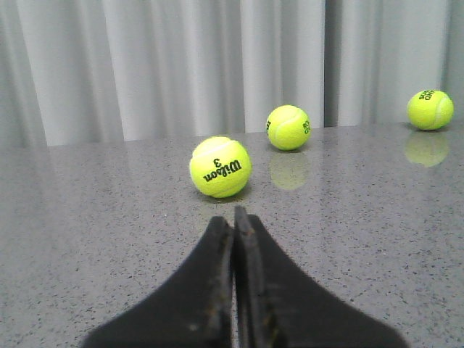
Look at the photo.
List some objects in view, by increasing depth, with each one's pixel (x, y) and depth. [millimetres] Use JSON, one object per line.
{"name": "yellow tennis ball", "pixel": [220, 167], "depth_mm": 365}
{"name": "yellow tennis ball", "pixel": [288, 127], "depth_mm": 518}
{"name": "yellow tennis ball", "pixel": [428, 109], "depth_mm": 564}
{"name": "white curtain", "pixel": [72, 72], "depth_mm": 642}

